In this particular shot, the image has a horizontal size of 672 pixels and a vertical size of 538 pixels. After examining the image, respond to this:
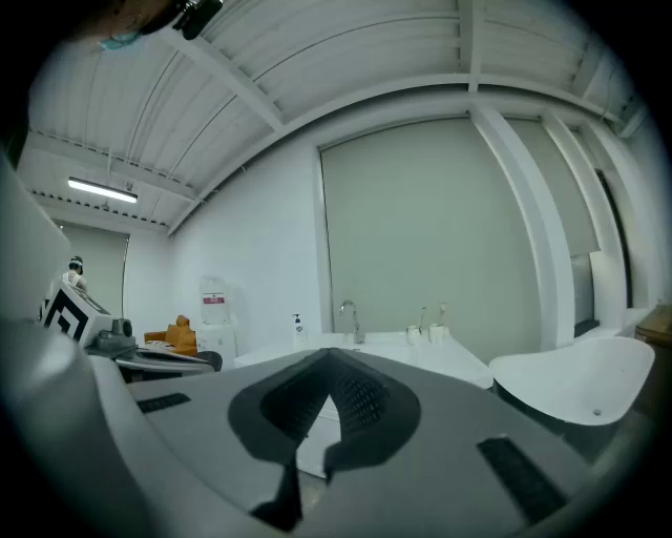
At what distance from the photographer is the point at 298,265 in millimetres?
1151

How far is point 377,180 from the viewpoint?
1.162 m

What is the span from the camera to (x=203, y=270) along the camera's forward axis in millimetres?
1795

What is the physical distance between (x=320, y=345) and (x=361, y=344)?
26.9cm

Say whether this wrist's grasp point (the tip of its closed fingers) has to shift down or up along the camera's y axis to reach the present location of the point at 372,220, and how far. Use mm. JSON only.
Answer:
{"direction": "up", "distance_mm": 438}

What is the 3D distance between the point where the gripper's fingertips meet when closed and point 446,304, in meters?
0.842

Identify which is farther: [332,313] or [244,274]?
[244,274]

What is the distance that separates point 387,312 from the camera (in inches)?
40.15

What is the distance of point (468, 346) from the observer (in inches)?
30.74

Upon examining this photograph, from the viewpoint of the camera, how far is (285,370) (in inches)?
3.20

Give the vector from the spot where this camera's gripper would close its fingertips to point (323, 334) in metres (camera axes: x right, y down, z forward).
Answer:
(-0.054, 0.370, 0.908)

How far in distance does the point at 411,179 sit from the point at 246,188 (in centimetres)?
171.7

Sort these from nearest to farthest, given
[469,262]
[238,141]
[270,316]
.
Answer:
[469,262] < [270,316] < [238,141]

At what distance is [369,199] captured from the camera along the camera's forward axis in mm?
1171

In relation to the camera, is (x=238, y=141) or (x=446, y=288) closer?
(x=446, y=288)

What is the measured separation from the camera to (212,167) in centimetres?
161.9

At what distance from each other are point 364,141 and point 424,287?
141.1 cm

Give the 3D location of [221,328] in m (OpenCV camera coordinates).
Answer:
(-1.036, 0.528, 1.245)

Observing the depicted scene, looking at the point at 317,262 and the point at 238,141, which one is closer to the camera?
the point at 317,262

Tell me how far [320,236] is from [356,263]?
0.339 meters

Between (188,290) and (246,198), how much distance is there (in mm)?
1791

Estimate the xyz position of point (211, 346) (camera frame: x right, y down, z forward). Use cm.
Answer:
(-107.5, 66.3, 112.6)

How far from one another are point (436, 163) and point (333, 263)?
116.5 centimetres

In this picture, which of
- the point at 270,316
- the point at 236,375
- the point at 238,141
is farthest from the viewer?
the point at 238,141

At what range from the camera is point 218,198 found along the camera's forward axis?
73.57 inches

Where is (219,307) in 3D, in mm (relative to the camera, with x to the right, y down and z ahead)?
(-1073, 342, 1303)

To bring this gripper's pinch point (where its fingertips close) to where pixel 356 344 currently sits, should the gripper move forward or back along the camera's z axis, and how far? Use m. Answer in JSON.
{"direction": "forward", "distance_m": 0.752}
